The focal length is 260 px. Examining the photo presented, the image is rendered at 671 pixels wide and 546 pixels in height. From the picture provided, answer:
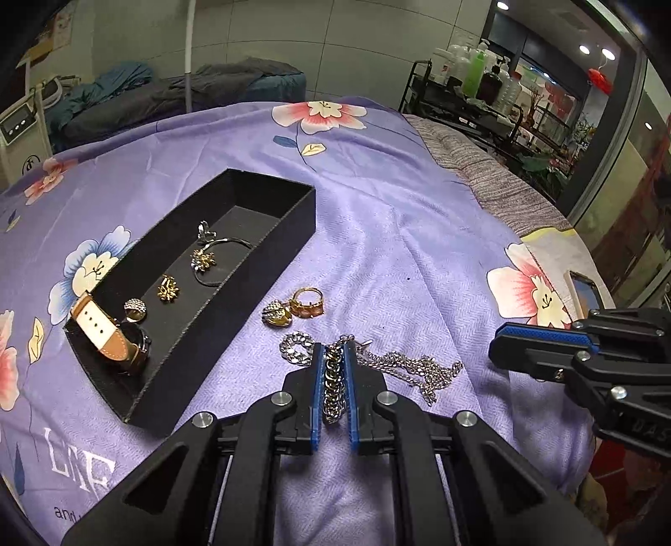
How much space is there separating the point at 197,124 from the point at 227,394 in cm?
44.0

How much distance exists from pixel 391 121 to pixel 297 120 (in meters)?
0.17

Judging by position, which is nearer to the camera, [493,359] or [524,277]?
[493,359]

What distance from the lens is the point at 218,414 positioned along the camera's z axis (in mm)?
122

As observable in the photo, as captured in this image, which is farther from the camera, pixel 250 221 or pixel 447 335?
pixel 250 221

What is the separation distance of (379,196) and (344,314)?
0.13 metres

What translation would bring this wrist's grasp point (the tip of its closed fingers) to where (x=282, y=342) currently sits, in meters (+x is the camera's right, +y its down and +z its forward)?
(-0.033, 0.003, 0.027)

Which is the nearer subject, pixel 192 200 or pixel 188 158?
pixel 192 200

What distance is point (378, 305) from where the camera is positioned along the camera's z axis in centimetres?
17.4

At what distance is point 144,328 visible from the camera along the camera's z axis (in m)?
0.15

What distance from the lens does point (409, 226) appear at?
0.22 meters

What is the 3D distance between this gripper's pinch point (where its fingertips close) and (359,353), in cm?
2.6

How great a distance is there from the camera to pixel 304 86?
91.1 cm

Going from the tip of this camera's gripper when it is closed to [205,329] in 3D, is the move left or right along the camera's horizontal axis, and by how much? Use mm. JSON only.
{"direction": "left", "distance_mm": 68}

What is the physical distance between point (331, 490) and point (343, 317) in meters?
0.11

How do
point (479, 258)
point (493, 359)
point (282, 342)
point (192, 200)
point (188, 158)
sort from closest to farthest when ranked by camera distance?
point (493, 359), point (282, 342), point (192, 200), point (479, 258), point (188, 158)

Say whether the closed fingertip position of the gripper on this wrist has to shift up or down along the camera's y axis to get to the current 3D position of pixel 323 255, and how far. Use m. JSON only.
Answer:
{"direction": "up", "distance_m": 0.057}

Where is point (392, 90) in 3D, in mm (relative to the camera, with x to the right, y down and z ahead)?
(293, -986, 1024)

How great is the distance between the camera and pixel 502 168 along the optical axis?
1.119 feet

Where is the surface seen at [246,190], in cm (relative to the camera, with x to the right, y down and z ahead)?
(-8.1, -8.5, 21.6)

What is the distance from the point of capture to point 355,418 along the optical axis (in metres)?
0.07

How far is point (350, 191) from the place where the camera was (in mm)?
233

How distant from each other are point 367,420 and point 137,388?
0.486ft

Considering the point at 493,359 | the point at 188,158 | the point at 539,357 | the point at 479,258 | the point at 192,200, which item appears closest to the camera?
the point at 539,357

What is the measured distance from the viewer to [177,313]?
0.518 feet

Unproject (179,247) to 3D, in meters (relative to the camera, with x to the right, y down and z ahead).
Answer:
(-0.130, -0.030, 0.185)
